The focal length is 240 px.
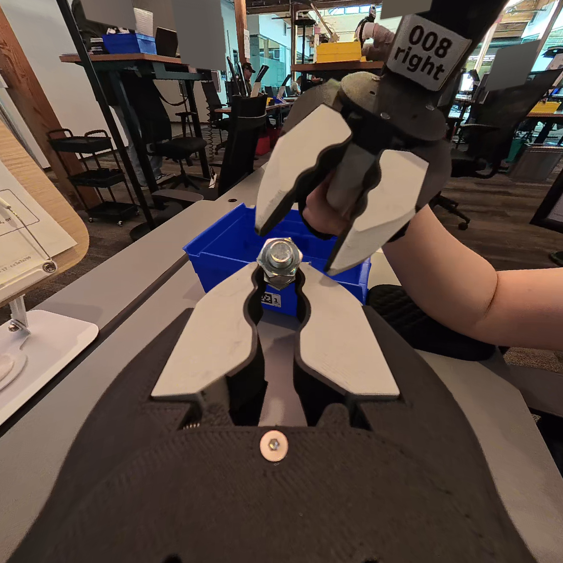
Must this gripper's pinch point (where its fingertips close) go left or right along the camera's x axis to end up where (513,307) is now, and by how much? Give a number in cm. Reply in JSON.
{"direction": "right", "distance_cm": 28.7}

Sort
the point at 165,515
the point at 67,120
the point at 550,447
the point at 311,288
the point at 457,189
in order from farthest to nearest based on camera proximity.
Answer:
1. the point at 67,120
2. the point at 457,189
3. the point at 550,447
4. the point at 311,288
5. the point at 165,515

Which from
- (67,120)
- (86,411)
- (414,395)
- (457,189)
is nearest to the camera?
(414,395)

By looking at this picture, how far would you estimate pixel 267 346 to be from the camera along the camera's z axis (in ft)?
1.167

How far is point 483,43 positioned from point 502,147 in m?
4.905

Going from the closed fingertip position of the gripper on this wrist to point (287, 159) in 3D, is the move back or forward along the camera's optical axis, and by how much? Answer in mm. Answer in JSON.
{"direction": "back", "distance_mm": 28}

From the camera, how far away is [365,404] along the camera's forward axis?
62mm

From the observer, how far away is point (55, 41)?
356.1cm

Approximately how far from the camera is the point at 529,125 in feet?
11.389

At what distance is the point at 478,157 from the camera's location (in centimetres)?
184.7

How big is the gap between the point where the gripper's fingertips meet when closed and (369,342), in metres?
0.077

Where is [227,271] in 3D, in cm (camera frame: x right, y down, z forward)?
(-8.6, -1.6, 37.7)

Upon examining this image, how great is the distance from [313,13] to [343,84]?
21.718ft

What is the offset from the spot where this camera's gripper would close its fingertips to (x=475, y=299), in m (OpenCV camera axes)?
(0.251, 0.033, 0.161)

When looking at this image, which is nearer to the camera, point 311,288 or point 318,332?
point 318,332

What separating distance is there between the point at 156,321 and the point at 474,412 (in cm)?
46.0

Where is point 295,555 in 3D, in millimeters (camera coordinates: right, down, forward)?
(2, 43, 37)

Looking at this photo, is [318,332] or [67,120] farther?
[67,120]

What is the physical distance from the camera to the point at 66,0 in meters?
1.187

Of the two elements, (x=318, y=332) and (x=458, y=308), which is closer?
(x=318, y=332)

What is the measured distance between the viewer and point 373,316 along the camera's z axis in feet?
0.294

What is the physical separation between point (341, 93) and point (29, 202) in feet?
1.173

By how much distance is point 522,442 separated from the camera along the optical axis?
0.849 ft

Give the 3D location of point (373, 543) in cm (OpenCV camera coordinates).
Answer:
(1.5, 4.3, 3.8)

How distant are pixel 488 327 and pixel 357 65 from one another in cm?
168.5

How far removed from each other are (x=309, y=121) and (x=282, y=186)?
0.053m

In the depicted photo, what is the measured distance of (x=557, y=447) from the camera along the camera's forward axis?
0.369 metres
